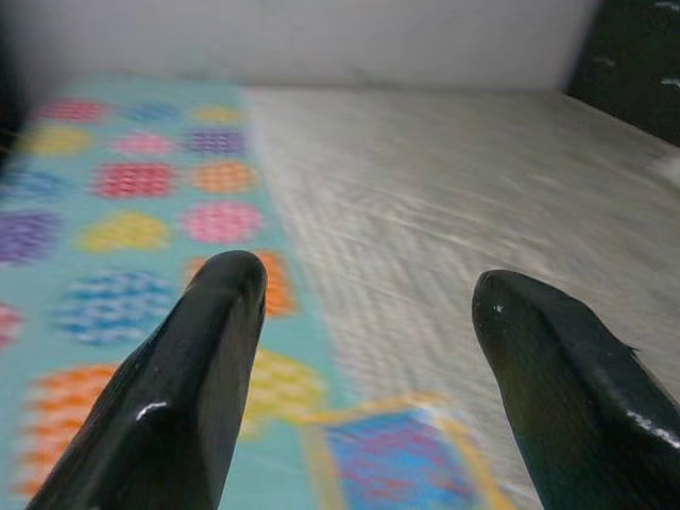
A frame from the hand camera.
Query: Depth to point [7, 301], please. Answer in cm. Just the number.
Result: 50.5
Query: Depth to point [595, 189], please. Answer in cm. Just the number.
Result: 95.5
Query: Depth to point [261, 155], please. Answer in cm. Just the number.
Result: 89.7
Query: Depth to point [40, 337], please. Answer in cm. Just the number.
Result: 47.0
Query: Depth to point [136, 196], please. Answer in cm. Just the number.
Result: 72.1
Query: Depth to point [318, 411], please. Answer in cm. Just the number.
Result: 43.6
